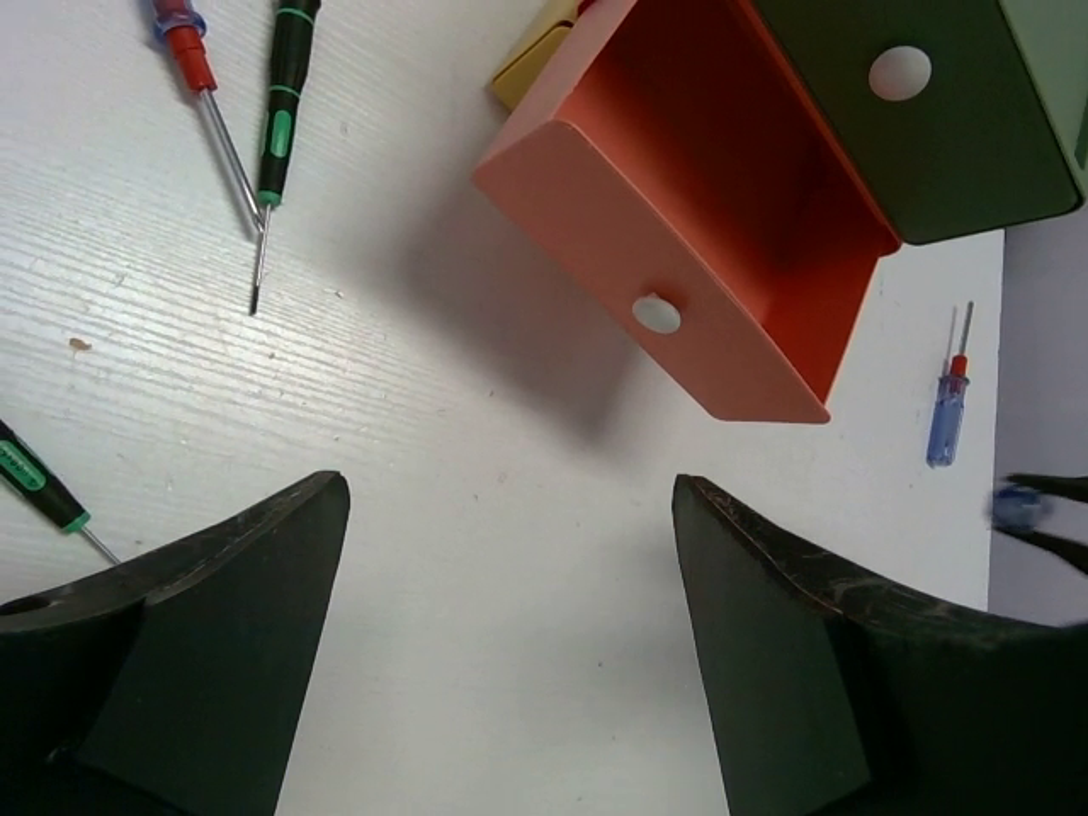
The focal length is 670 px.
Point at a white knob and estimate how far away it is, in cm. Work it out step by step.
Position in the image: (901, 72)
Edge pixels: (900, 46), (900, 101)
Apparent size = 101 - 46 = 55 px
Real size ≈ 2.0 cm
Depth = focal length · real size / apparent size = 670 · 2.0 / 55 = 24.4 cm
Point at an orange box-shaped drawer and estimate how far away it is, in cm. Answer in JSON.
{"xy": [667, 157], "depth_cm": 33.6}
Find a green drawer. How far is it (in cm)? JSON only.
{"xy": [980, 153], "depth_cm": 27.1}
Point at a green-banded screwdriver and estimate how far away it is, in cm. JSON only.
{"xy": [289, 34], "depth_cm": 29.0}
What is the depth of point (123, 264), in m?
0.261
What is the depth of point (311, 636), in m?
0.130
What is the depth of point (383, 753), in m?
0.312
